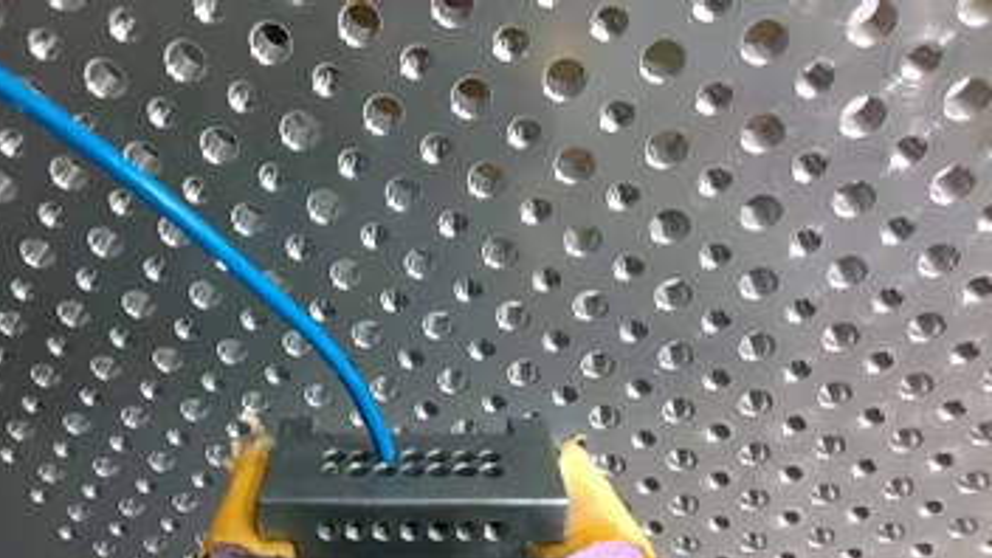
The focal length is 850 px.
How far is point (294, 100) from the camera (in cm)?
19.1
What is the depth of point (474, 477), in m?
0.116
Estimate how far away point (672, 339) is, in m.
0.223
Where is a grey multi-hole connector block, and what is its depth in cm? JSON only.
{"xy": [466, 500], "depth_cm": 11.2}
